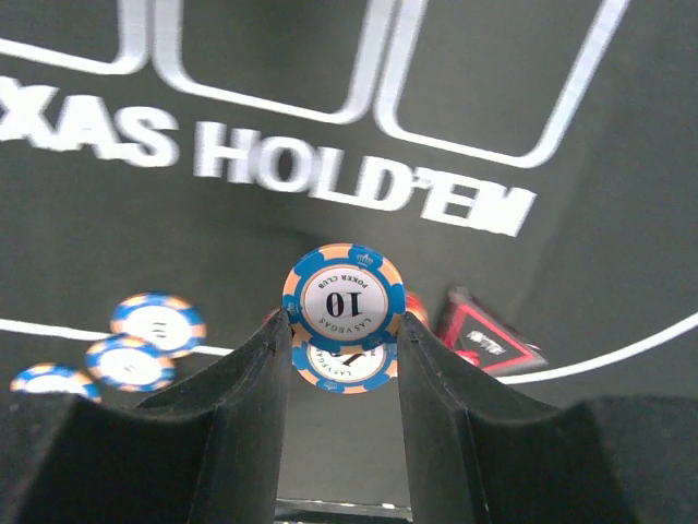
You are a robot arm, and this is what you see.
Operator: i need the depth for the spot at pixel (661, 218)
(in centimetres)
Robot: about 19.5 centimetres
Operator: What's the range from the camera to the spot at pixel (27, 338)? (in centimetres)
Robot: about 20.8 centimetres
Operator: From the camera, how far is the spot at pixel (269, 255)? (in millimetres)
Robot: about 192 millimetres
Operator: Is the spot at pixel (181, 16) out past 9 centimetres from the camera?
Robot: yes
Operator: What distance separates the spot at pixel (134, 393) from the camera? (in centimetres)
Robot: about 22.9 centimetres
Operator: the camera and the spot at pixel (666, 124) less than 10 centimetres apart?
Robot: no
